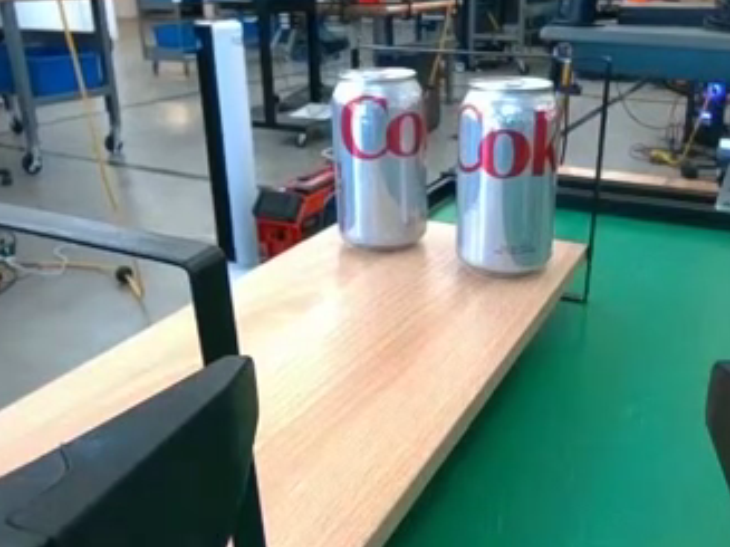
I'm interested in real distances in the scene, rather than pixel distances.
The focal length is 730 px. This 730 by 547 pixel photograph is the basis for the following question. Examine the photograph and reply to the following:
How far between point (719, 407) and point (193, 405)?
73mm

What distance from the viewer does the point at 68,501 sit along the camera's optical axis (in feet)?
0.21

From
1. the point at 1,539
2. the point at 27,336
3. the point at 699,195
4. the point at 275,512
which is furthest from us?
the point at 27,336

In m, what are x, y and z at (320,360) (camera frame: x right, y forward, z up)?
(-0.023, 0.389, -0.046)

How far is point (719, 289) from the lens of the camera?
0.54 metres

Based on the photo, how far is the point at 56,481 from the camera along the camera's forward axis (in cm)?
6.9

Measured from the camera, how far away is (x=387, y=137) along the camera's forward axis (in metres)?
0.49

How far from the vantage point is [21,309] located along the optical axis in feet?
7.41

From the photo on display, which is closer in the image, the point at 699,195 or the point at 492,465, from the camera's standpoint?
the point at 492,465

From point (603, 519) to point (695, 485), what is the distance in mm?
54

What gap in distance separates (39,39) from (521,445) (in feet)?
12.87

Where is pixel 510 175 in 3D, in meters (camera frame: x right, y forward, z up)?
(0.092, 0.451, 0.062)

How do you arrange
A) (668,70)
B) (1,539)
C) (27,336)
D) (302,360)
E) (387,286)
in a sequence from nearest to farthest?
(1,539) < (302,360) < (387,286) < (668,70) < (27,336)

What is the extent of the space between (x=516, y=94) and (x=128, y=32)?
4.42m

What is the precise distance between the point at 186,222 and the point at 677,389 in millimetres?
2323

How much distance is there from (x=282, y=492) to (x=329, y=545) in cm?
3.6

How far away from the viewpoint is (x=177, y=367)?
0.39 metres

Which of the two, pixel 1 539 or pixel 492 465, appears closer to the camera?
pixel 1 539

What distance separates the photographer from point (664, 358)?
1.490ft

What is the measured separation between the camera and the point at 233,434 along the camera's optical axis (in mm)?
96

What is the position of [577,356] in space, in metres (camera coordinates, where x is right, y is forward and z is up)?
(0.139, 0.464, -0.054)

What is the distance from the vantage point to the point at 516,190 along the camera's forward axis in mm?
455

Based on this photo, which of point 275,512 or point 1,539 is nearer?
point 1,539
